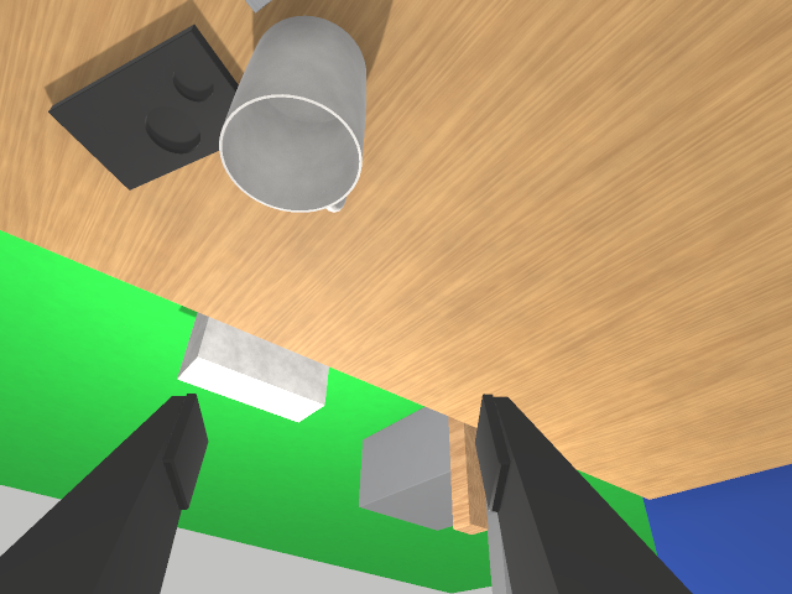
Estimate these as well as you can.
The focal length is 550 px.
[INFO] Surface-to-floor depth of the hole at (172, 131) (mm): 5
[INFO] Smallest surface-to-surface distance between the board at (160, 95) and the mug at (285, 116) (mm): 12
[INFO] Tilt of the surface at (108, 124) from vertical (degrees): 90
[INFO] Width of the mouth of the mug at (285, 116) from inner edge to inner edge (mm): 85
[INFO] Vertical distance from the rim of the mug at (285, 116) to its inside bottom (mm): 98
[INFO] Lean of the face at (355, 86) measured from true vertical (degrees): 2
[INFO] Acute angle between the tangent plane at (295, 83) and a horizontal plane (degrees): 90
